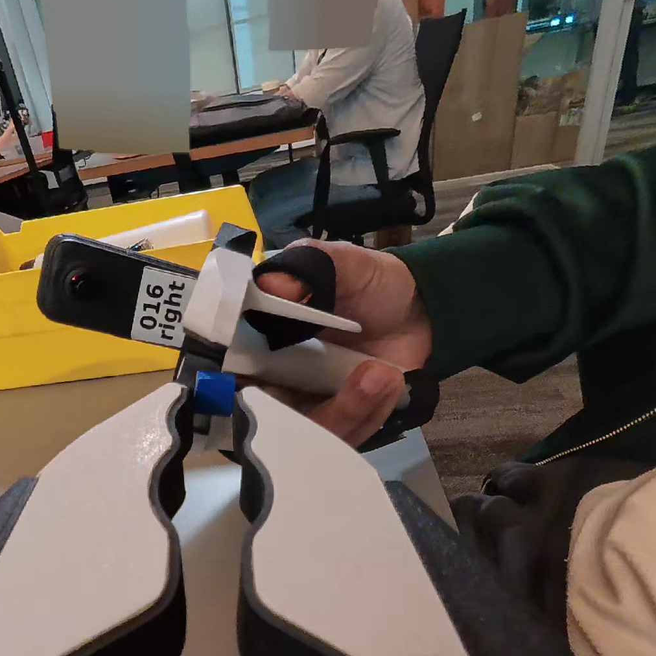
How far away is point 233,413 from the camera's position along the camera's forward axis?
12.7cm

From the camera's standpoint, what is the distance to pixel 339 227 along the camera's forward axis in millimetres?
2178

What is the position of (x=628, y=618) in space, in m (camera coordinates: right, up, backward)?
(0.125, -0.125, -0.232)

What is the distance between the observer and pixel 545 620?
0.876 ft

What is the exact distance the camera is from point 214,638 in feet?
0.633

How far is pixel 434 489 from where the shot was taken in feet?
0.912

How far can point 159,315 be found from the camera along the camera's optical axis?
274mm

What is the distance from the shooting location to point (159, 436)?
3.89 inches

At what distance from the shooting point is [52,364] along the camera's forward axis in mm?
403

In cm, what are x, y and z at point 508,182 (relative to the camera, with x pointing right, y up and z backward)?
(10.1, 8.1, -36.5)

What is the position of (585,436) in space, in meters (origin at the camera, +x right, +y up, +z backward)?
(0.168, -0.079, -0.388)

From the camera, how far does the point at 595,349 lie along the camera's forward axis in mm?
415

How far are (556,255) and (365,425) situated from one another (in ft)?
0.506
